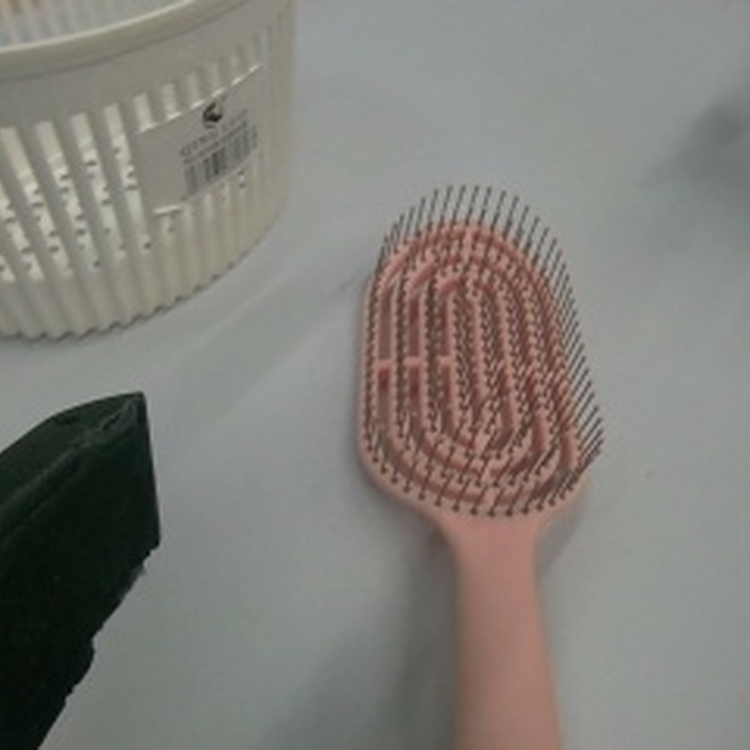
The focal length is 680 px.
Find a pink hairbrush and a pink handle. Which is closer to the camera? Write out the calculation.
Pink hairbrush: at (479, 420), depth ≈ 20.7 cm
Pink handle: at (507, 695), depth ≈ 15.1 cm
Compare the depths: 15.1 < 20.7
Closer to the camera: pink handle
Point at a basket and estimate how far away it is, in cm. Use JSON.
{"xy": [39, 142], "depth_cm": 16.3}
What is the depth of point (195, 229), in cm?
21.7
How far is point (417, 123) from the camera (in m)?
0.327
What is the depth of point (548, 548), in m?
0.202
